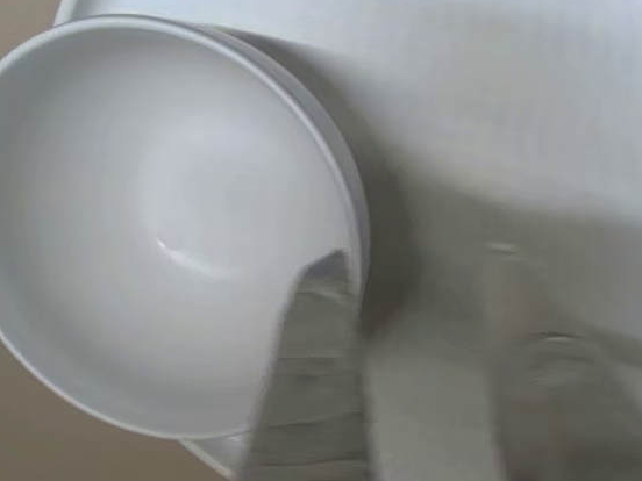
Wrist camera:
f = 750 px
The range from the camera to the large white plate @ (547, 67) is 224 mm.
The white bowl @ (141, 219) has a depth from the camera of 270 mm.
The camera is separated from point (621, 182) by 227 mm.
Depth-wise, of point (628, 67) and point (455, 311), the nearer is point (628, 67).
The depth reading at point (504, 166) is 236 mm.
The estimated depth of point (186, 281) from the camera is 273 mm.
